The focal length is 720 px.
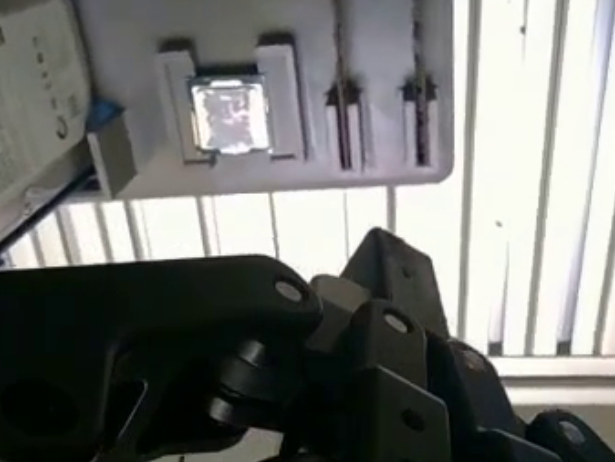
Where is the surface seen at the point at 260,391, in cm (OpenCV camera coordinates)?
(-0.7, 2.4, 10.7)

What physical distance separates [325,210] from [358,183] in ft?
0.088

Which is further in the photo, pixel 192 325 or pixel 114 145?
pixel 114 145

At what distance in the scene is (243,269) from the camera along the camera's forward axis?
0.112 meters

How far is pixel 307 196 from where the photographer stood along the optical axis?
1.249 ft

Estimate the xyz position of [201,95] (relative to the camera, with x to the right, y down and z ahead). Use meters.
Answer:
(-0.048, -0.062, 0.346)

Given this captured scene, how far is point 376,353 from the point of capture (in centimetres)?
10.6

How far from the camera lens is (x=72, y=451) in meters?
0.070

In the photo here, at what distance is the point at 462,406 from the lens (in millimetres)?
107

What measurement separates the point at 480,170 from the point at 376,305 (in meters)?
0.261

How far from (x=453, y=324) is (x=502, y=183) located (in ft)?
0.288

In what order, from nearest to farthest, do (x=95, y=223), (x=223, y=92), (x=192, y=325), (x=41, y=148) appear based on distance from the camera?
1. (x=192, y=325)
2. (x=41, y=148)
3. (x=223, y=92)
4. (x=95, y=223)

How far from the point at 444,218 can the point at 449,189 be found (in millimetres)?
16

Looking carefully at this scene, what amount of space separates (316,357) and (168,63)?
0.854 feet

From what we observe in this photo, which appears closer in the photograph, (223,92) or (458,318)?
(223,92)

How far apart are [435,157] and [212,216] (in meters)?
0.127

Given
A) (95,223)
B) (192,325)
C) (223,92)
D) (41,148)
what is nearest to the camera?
(192,325)

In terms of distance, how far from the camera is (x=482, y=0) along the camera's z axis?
331 mm

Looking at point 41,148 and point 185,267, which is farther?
point 41,148

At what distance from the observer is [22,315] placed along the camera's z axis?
0.083 metres

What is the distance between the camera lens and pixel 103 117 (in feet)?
1.160

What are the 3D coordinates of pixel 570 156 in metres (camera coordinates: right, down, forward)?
(0.132, -0.038, 0.356)

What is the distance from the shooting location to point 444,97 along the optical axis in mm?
344
